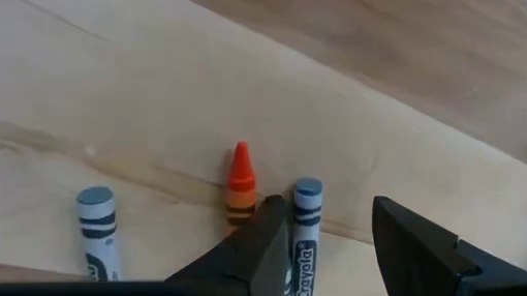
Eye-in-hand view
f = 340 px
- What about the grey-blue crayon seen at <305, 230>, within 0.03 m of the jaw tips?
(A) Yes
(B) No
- A
